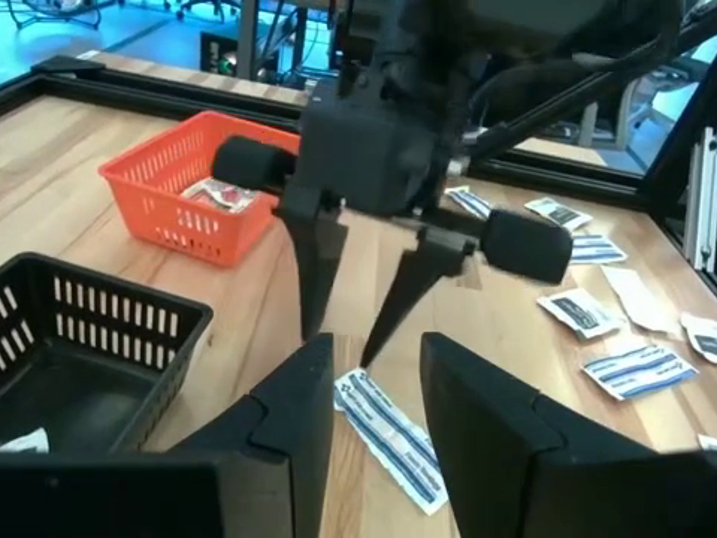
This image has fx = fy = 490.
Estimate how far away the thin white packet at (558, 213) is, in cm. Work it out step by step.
True size ~ 6.0 cm
Endpoints: (530, 201), (582, 224)
Apparent size = sqrt((582 - 530)**2 + (224 - 201)**2) = 57 px
Distance = focal length * true size / apparent size = 490 * 6.0 / 57 = 51.6 cm
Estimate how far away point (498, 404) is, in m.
0.071
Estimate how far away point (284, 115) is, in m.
0.612
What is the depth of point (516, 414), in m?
0.068
